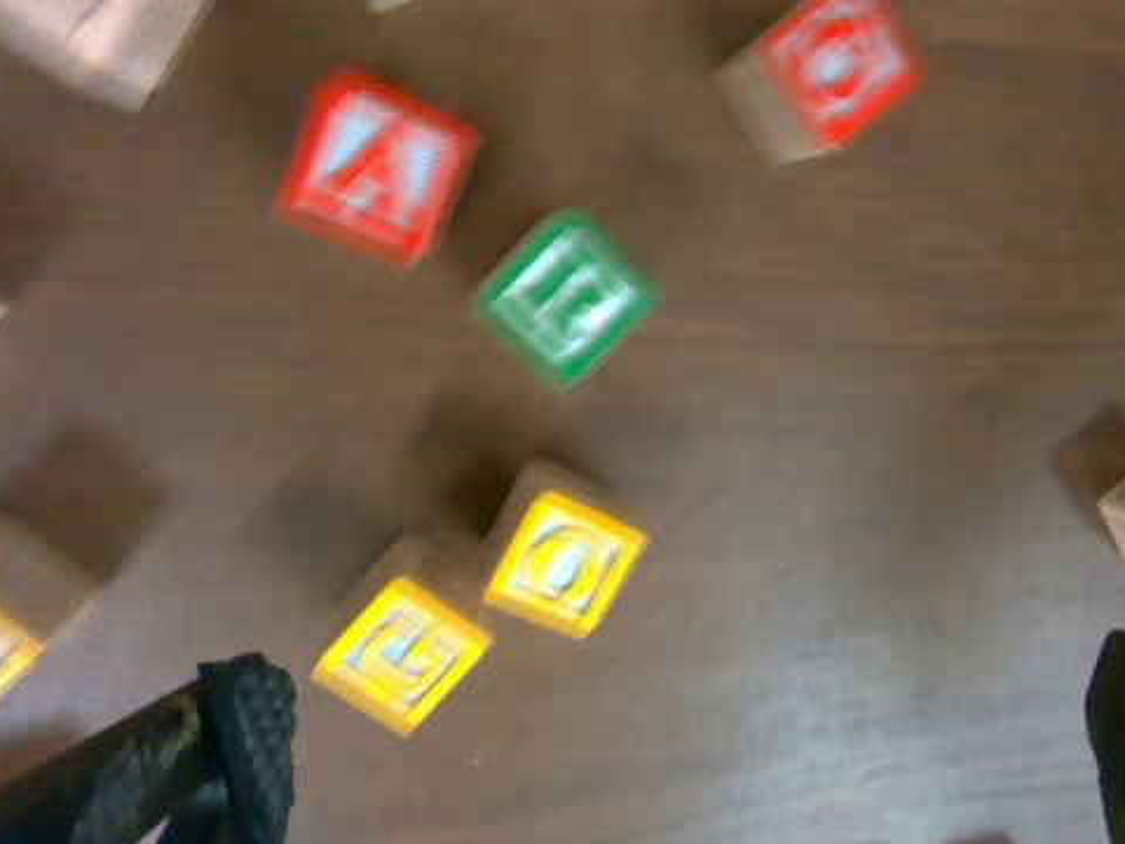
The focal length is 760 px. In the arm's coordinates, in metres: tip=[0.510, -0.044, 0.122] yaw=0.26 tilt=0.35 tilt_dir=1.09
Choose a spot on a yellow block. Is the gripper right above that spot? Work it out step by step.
Yellow block: at (408, 648)
Where the gripper would land: (556, 454)
Offset right in the image: about -0.041 m
Offset up in the image: about -0.040 m
Image right, in the arm's axes = (cos(yaw), sin(yaw)) = (cos(0.26), sin(0.26)) = (0.966, 0.257)
Image up, in the arm's axes = (-sin(yaw), cos(yaw)) = (-0.257, 0.966)
Move = offset right * image right + offset up * image up = -0.041 * (0.966, 0.257) + (-0.040) * (-0.257, 0.966) = (-0.029, -0.049) m
Goal = tip + move = (0.510, -0.044) + (-0.029, -0.049) = (0.481, -0.093) m
Distance to move = sqrt((-0.029)^2 + (-0.049)^2) = 0.057 m
Lined up (within 0.02 m)? 0.057 >= 0.02, so no
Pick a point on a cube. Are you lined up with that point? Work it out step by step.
Cube: at (830, 69)
Where the gripper would land: (556, 454)
Offset right in the image: about 0.065 m
Offset up in the image: about 0.100 m
Image right, in the arm's axes = (cos(yaw), sin(yaw)) = (cos(0.26), sin(0.26)) = (0.966, 0.257)
Image up, in the arm's axes = (-sin(yaw), cos(yaw)) = (-0.257, 0.966)
Move = offset right * image right + offset up * image up = 0.065 * (0.966, 0.257) + 0.100 * (-0.257, 0.966) = (0.037, 0.113) m
Goal = tip + move = (0.510, -0.044) + (0.037, 0.113) = (0.547, 0.069) m
Distance to move = sqrt(0.037^2 + 0.113^2) = 0.119 m
Lined up (within 0.02 m)? 0.119 >= 0.02, so no
